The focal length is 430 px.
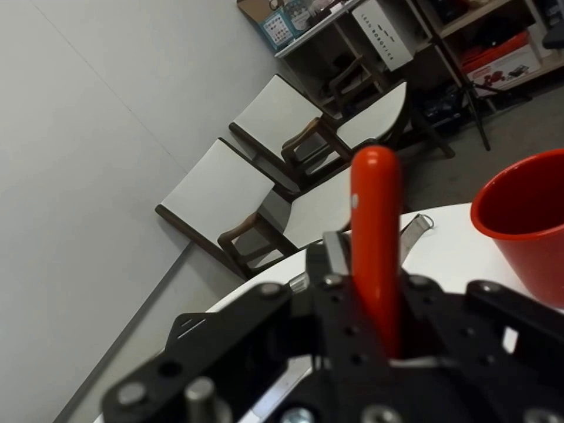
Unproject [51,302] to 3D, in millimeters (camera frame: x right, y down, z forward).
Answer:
(-712, 280, 1298)

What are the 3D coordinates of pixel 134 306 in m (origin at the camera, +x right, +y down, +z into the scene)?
(-0.518, 0.334, 1.492)

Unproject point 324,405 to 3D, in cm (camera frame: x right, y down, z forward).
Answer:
(0.8, 3.8, 8.5)

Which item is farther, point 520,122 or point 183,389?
point 520,122

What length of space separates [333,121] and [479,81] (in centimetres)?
73.3

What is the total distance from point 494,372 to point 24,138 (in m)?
1.570

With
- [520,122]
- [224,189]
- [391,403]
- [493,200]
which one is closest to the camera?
[391,403]

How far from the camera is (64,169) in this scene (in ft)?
4.708

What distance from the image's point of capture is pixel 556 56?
2012 mm

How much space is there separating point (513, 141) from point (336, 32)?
1.221 metres

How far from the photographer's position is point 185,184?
1.703 meters

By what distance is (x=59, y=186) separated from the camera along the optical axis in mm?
1406

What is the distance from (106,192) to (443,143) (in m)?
1.601

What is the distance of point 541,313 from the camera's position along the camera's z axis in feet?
0.383

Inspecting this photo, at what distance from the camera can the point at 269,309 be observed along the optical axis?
0.110 m

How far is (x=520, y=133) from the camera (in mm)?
1950

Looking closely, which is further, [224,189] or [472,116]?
[472,116]

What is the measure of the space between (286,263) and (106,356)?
1.010 m

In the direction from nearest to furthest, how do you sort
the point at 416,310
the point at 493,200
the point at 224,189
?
the point at 416,310 < the point at 493,200 < the point at 224,189

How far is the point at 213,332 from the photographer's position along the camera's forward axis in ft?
0.331

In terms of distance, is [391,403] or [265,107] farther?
[265,107]

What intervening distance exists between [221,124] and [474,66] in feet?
4.126

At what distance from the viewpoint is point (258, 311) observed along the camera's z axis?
10.9cm
